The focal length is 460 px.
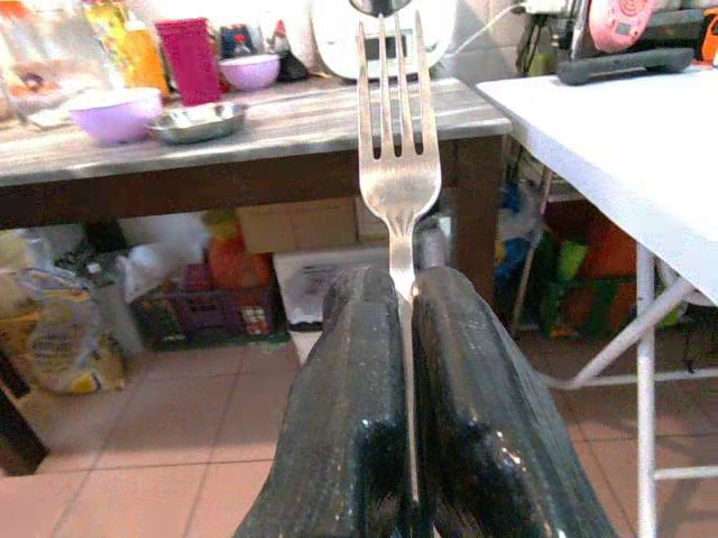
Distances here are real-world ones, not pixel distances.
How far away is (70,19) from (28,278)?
25.66 inches

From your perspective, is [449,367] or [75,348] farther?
[75,348]

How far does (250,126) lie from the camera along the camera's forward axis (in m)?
0.74

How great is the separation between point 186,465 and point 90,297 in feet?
1.63

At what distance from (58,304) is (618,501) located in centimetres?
134.0

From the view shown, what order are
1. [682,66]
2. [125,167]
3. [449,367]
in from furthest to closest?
[682,66] > [125,167] > [449,367]

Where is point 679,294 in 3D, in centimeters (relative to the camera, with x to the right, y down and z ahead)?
(46.4, 4.9, 65.8)

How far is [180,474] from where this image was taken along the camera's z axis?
103.3 centimetres

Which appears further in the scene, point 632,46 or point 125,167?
point 632,46

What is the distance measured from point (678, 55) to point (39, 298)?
1456 millimetres

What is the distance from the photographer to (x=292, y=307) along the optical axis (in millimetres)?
1094

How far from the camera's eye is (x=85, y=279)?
1225 millimetres

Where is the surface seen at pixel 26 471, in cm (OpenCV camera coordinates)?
(-77.2, 49.3, 107.3)

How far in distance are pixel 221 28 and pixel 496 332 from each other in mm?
1265

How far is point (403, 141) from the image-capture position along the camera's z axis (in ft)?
0.43

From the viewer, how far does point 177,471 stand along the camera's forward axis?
3.409 feet

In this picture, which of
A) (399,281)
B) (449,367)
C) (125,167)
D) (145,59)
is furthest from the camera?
(145,59)

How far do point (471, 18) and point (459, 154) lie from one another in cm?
70.0

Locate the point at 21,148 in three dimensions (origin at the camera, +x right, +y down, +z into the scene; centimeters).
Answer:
(-57.2, -19.1, 78.4)

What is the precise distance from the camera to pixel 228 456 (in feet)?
3.48

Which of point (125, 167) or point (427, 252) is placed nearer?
point (125, 167)

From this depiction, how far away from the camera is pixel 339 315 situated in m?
0.08

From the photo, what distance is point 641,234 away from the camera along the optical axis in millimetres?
392
